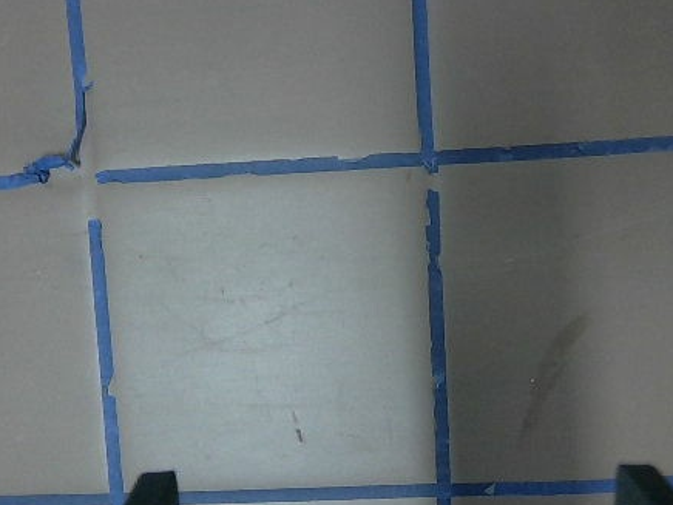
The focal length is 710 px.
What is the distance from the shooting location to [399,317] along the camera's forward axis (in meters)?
0.508

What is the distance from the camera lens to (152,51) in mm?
493

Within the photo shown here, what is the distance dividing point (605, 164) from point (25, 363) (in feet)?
1.438

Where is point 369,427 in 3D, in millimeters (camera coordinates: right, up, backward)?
(24, -126, -520)

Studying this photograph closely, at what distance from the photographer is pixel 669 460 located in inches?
20.09

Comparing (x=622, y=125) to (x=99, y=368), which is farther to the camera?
(x=99, y=368)

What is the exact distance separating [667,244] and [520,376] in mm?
135

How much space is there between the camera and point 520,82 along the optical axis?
0.481m

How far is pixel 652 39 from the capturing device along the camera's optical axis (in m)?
0.472

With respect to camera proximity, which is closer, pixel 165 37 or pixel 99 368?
pixel 165 37

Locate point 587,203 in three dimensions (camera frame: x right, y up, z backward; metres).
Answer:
(0.172, 0.034, -0.489)

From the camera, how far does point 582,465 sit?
515 millimetres

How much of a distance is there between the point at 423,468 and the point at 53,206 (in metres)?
0.327

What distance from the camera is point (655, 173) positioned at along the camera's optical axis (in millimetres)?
484

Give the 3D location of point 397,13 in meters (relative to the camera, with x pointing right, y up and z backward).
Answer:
(0.041, 0.163, -0.480)

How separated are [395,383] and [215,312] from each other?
0.457 ft

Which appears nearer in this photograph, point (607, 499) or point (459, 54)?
point (459, 54)

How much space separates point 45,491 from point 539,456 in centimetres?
36.5

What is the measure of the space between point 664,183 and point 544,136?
0.088 meters

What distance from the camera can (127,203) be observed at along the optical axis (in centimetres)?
50.9

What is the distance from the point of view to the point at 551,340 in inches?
19.84
